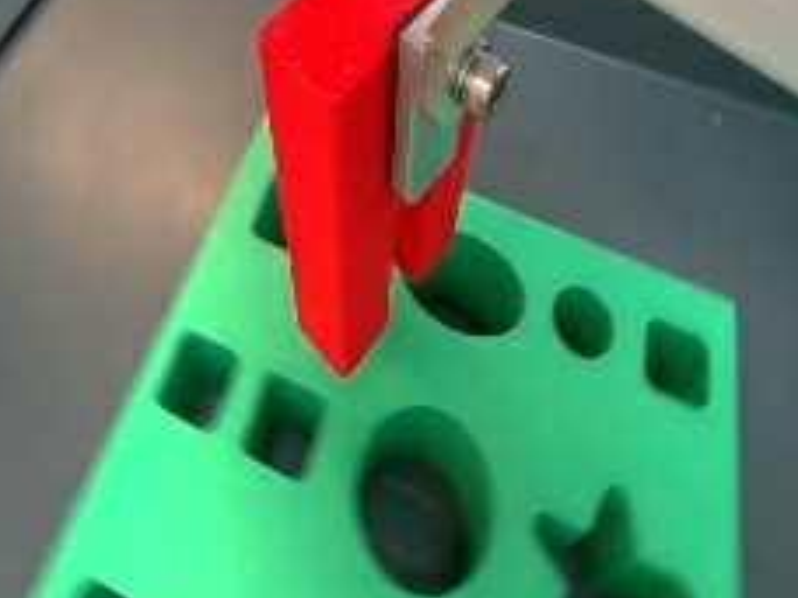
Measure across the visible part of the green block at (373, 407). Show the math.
Physical size ≈ 24.5 cm
Edges: (127, 407), (736, 407)
Apparent size = 736 − 127 = 609 px
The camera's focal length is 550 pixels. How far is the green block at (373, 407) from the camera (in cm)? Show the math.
Depth = focal length × physical size / apparent size = 550 × 24.5 / 609 = 22.1 cm
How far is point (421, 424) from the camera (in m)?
0.230
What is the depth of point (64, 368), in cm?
27.4
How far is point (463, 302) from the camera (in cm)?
28.3
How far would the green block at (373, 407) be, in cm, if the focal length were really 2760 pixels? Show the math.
Depth = focal length × physical size / apparent size = 2760 × 24.5 / 609 = 111.0 cm
